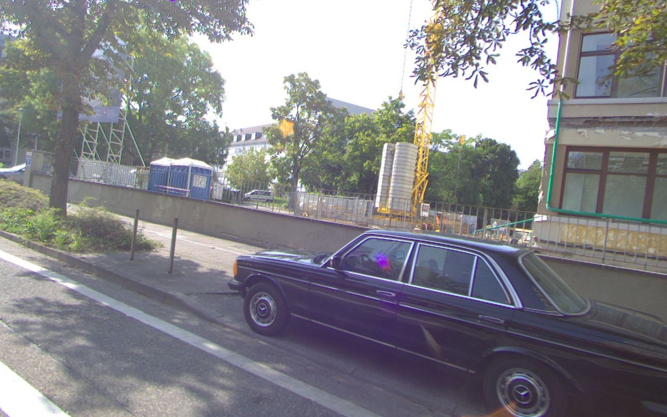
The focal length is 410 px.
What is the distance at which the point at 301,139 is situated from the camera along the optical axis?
42.0 m

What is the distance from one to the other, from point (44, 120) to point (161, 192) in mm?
23297

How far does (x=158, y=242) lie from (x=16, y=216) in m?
3.44

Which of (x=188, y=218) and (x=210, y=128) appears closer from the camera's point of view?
(x=188, y=218)

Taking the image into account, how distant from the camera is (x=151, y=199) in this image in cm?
1382

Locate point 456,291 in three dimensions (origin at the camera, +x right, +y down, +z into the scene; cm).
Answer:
(151, 99, 518)

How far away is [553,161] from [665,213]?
752 cm

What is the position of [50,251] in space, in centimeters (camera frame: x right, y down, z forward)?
(-522, 76, 744)

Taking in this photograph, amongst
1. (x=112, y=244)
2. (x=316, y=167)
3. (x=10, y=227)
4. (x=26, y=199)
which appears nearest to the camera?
(x=112, y=244)

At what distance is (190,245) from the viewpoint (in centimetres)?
1009

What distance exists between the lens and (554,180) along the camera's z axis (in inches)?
623

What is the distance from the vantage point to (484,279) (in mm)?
5093

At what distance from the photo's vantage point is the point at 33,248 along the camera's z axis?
7.76 m

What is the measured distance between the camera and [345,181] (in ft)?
166

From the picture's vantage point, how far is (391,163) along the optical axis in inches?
1312

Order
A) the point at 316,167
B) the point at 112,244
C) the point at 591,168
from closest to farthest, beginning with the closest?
the point at 112,244, the point at 591,168, the point at 316,167

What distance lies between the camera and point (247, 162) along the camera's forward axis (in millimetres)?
69046

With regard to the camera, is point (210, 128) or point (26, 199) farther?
point (210, 128)

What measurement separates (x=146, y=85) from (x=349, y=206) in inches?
815

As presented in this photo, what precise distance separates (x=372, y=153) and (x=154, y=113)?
1909cm

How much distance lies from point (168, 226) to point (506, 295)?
1186cm

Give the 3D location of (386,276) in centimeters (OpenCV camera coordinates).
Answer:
(73, 90, 574)

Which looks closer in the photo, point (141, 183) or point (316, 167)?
point (141, 183)
